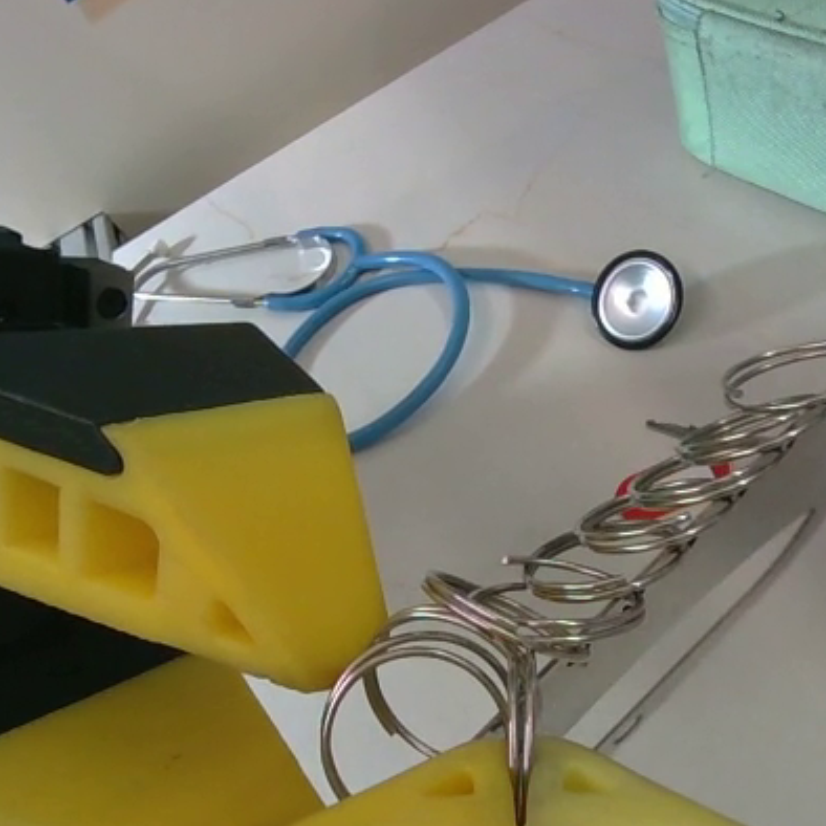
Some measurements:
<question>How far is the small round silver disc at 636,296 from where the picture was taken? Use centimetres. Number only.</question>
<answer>38.5</answer>
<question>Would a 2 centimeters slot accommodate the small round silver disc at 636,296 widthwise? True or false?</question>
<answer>false</answer>
